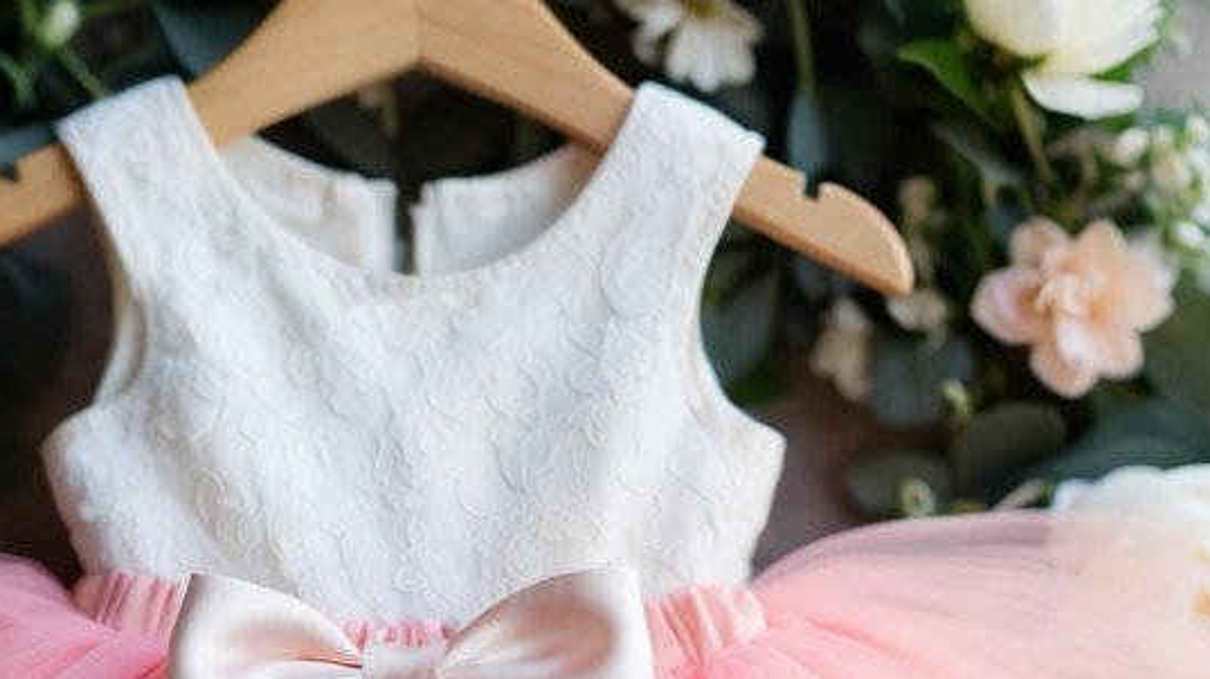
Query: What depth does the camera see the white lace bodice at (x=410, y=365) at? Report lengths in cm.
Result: 88.2
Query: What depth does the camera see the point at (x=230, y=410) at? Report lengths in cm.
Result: 87.3
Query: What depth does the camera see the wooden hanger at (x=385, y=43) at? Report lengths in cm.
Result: 89.3
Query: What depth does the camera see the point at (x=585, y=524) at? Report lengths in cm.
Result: 86.3
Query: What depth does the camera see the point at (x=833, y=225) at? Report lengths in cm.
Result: 88.6
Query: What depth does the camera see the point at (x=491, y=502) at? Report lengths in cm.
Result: 87.0
